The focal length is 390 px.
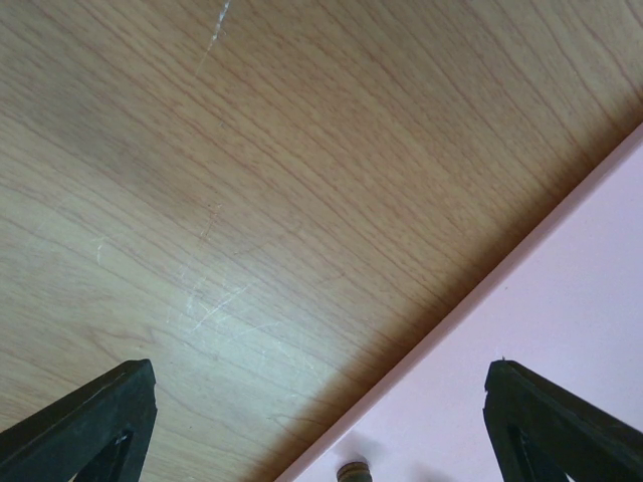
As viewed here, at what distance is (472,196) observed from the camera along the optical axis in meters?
0.15

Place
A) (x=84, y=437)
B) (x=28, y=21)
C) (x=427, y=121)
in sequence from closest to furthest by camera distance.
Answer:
(x=84, y=437)
(x=28, y=21)
(x=427, y=121)

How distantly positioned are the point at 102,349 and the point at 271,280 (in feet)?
0.22

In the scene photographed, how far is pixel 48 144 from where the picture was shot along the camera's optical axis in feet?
0.38

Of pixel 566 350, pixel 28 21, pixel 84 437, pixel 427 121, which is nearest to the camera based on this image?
pixel 84 437

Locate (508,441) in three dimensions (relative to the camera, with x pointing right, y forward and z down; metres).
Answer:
(0.042, 0.085, 0.043)

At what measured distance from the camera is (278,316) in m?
0.15

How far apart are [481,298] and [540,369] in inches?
2.91

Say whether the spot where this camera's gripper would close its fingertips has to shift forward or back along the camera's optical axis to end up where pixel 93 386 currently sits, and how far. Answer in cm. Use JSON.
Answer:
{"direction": "back", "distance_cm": 2.0}

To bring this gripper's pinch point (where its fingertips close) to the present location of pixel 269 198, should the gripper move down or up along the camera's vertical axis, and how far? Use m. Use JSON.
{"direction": "up", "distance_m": 0.050}

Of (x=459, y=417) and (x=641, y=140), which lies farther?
(x=459, y=417)

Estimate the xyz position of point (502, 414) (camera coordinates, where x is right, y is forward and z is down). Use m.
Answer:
(0.041, 0.087, 0.038)

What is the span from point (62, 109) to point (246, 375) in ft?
0.38

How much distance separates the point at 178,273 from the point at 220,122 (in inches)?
2.16

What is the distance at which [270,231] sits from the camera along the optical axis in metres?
0.14

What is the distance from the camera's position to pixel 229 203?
0.437 feet

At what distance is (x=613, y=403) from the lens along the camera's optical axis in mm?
219

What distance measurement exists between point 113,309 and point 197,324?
3.0cm

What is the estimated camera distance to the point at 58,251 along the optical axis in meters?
0.13

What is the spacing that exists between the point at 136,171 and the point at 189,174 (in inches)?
0.63

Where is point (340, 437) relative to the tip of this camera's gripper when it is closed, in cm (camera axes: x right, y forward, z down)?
(0.9, 7.6, 5.1)

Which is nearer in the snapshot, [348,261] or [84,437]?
[84,437]

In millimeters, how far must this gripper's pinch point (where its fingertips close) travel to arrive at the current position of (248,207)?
66

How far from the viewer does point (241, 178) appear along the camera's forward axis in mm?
131

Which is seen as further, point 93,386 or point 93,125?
point 93,125

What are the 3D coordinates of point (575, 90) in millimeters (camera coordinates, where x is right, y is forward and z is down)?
(94, 142, -56)

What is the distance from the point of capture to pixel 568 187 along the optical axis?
0.16m
